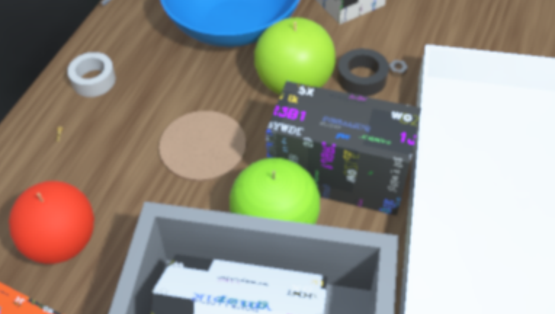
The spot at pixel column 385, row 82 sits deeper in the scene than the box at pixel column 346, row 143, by 0.14 metres.
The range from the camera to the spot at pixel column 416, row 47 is 0.77 metres.
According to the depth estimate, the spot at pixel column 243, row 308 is 0.48 metres from the camera.
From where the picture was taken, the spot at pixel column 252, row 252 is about 0.57 metres away.
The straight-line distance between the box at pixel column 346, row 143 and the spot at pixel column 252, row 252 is 0.12 metres.
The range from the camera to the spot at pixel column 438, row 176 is 0.66 metres.
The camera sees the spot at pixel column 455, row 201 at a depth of 0.64 metres.
